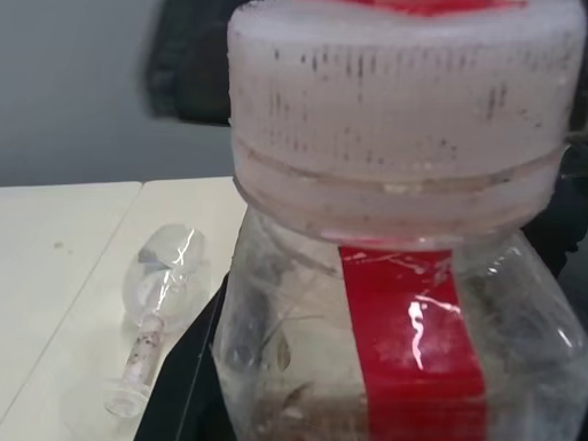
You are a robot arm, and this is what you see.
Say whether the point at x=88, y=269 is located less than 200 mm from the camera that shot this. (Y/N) N
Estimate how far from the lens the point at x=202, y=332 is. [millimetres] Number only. 72
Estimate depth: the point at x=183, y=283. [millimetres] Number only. 369
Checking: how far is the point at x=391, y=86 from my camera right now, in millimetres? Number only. 62
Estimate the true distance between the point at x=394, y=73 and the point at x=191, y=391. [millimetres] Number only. 52
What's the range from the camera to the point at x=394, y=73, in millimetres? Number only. 61
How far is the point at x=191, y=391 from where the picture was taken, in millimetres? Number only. 64
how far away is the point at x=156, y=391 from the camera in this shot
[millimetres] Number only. 66
